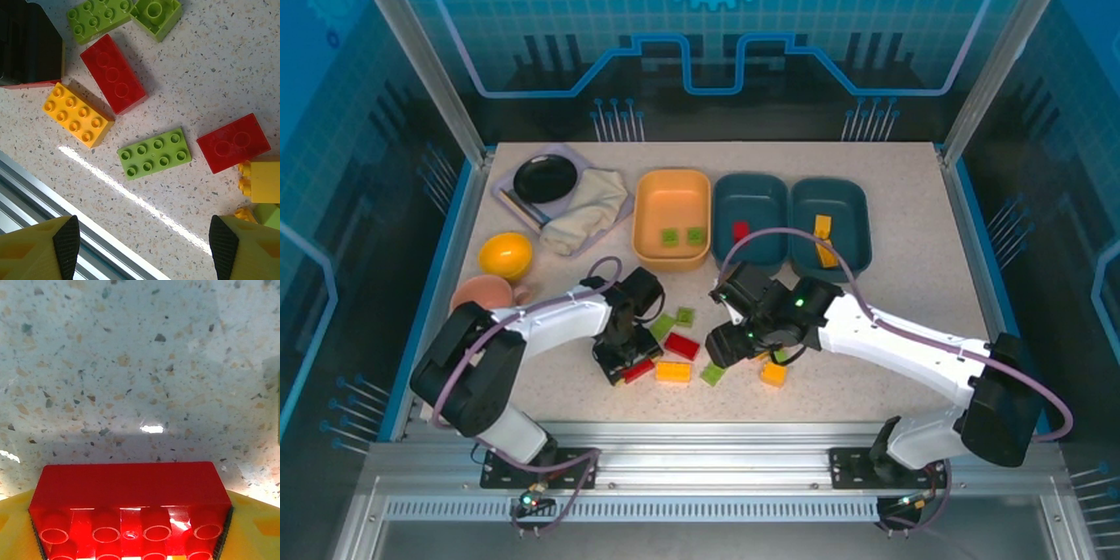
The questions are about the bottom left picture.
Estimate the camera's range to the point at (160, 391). roughly 7.0 centimeters
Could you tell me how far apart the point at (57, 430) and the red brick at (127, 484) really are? roughly 3.0 centimeters
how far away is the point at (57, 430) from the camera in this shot roughly 7.5 centimeters
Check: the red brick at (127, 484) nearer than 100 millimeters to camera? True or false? true
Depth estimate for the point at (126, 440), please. roughly 8.0 centimeters
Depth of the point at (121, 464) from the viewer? roughly 8.4 centimeters
